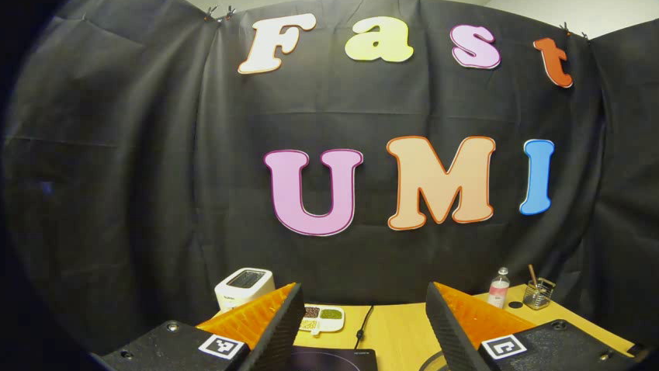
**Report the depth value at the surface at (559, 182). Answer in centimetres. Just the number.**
60.5

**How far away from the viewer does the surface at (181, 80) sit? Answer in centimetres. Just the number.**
73.9

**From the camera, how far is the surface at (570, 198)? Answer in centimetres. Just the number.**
57.1

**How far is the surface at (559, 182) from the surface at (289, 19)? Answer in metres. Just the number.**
1.212

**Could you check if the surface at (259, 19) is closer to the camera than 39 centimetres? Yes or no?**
No

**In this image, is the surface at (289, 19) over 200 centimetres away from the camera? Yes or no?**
No

